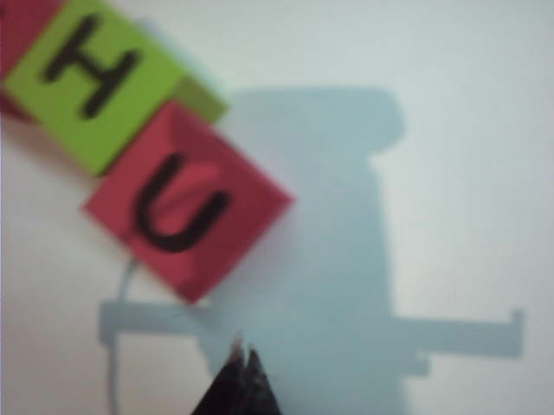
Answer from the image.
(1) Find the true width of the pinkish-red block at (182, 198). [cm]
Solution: The pinkish-red block at (182, 198): about 5.2 centimetres.
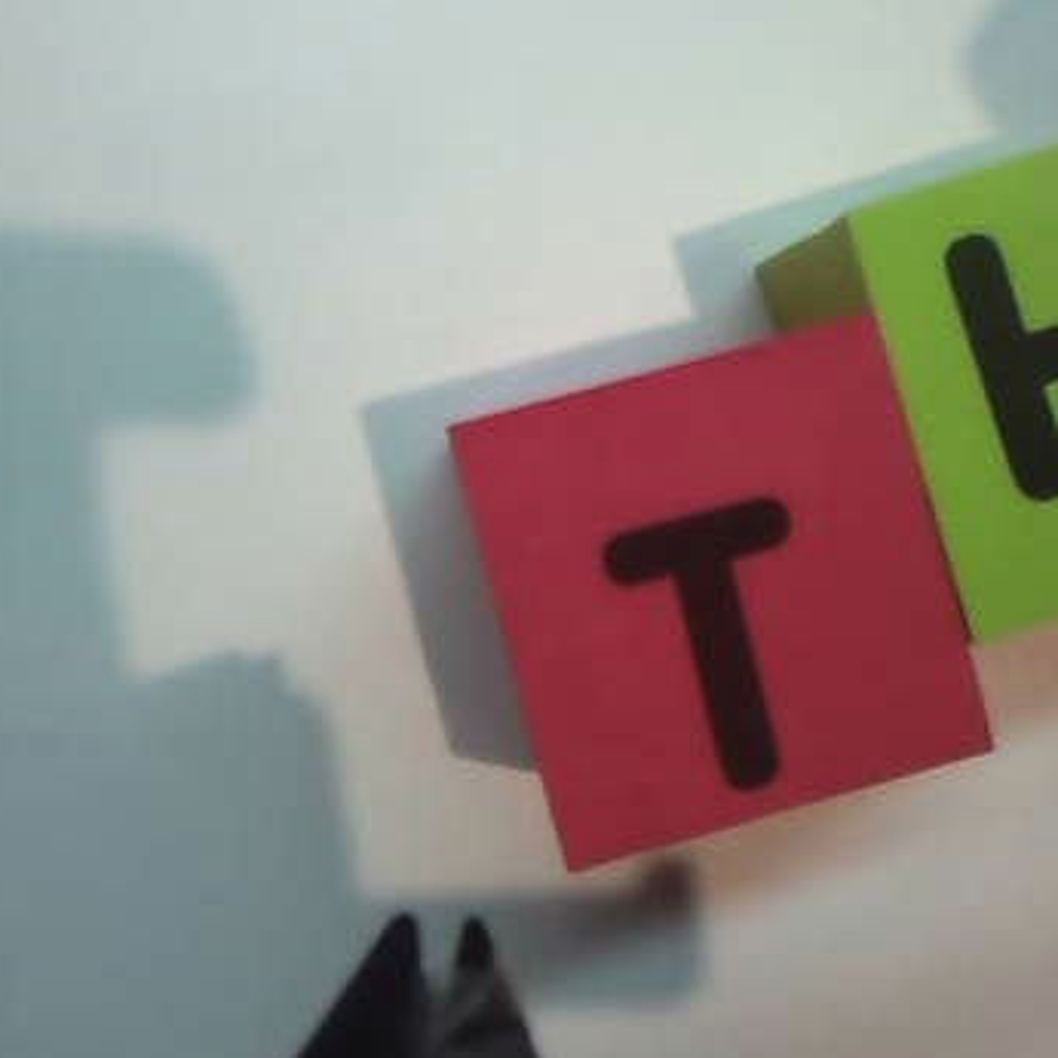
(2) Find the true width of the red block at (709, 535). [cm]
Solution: The red block at (709, 535): about 4.9 centimetres.
